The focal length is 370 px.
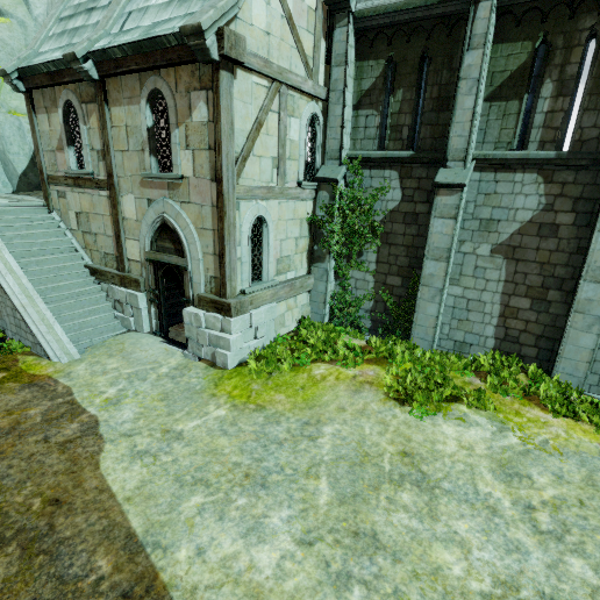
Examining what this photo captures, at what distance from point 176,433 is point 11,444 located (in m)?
2.94

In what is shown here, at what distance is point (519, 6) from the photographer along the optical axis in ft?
29.3

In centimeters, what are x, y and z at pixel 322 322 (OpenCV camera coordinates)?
(79, 81, 1271)

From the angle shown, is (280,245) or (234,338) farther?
(280,245)

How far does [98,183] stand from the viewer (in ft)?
38.0

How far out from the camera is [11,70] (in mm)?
11767

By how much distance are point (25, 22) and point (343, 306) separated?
19176mm

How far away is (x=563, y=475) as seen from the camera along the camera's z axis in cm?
611

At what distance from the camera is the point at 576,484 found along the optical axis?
592 centimetres

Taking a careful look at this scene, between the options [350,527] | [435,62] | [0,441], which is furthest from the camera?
[435,62]

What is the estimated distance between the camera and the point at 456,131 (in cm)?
983

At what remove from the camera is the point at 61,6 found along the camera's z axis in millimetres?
12602

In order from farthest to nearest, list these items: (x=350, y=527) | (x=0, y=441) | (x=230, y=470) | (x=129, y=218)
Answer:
(x=129, y=218), (x=0, y=441), (x=230, y=470), (x=350, y=527)

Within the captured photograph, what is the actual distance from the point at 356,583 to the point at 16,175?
19.6 m

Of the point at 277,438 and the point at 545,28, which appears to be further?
the point at 545,28

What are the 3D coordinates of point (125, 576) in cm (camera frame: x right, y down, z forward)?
(-228, 361, 469)

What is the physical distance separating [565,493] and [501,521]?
1.31 m

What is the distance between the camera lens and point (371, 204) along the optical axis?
1150 cm

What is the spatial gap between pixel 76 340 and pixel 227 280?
17.1ft

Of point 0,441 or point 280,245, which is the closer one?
point 0,441

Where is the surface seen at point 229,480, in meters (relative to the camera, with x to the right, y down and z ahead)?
(-1.20, 3.11, 6.22)

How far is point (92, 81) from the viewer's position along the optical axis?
10.5 m

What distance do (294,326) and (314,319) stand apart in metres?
1.00
